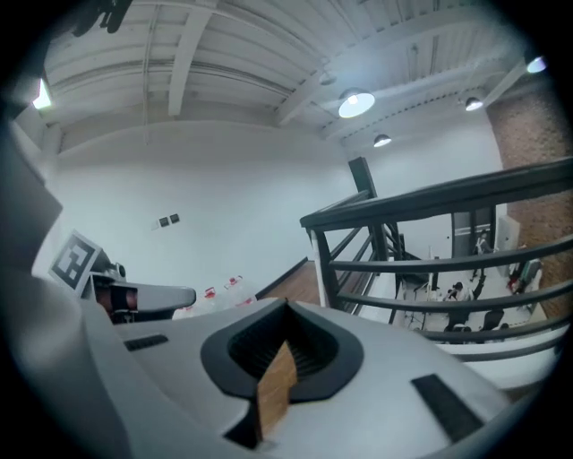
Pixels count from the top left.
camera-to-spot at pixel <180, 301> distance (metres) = 0.14
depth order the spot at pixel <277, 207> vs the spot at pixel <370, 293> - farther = spot at pixel <277, 207>
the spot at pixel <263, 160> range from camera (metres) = 2.17
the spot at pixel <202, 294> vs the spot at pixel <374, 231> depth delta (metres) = 0.19
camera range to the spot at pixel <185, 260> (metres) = 1.34
